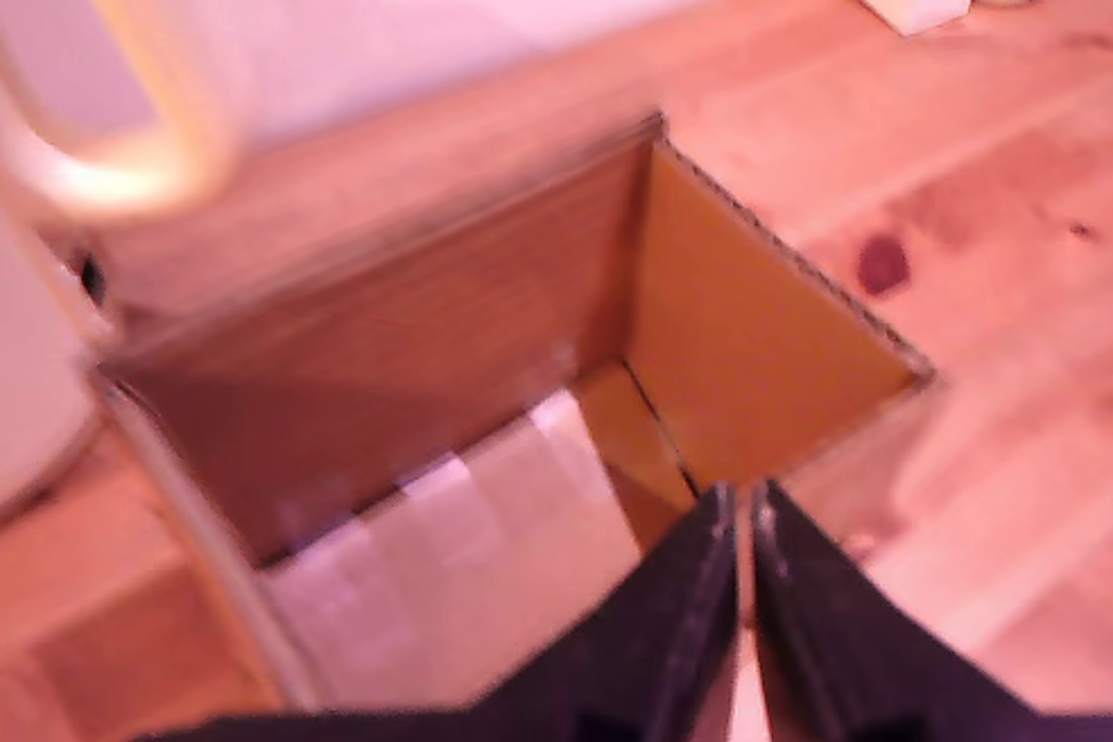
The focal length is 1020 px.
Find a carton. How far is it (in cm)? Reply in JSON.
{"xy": [419, 444], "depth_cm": 34.0}
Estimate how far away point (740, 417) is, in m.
0.323
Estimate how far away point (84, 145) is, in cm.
30.8
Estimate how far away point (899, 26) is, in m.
0.604
